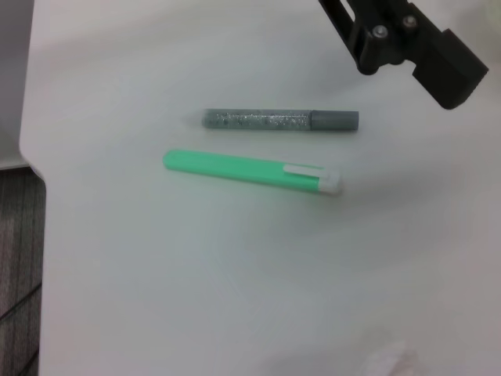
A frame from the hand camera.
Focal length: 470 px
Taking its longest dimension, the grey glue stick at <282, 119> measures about 0.114 metres.
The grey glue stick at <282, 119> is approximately 0.015 metres in width.
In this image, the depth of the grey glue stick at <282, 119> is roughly 0.337 metres.
